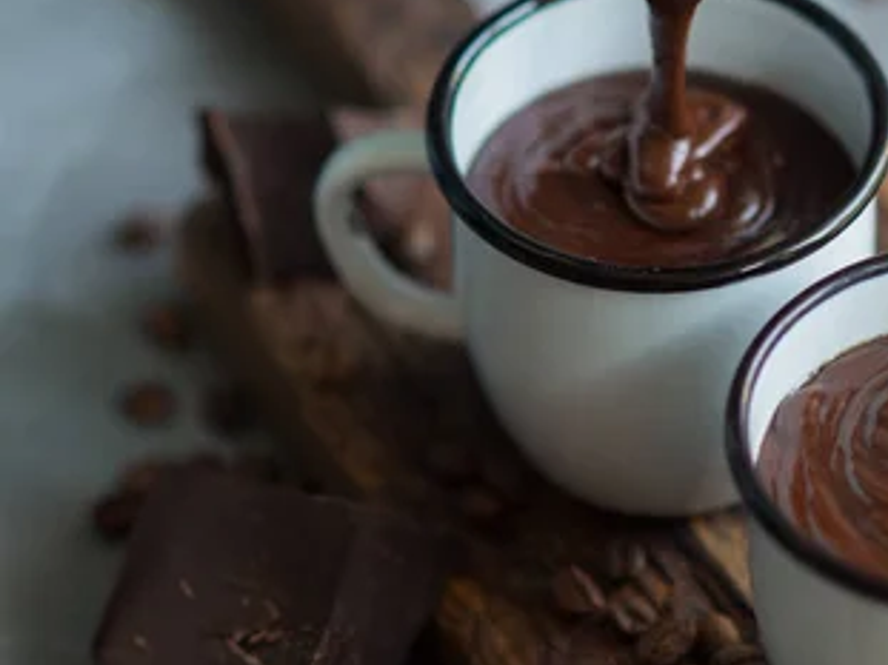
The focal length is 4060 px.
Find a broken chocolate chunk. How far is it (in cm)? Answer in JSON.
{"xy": [269, 186], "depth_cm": 79.3}
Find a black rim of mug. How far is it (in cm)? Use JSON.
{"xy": [655, 275], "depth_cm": 68.0}
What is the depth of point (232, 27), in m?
0.910
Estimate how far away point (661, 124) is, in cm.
71.9
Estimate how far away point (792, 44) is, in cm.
74.1
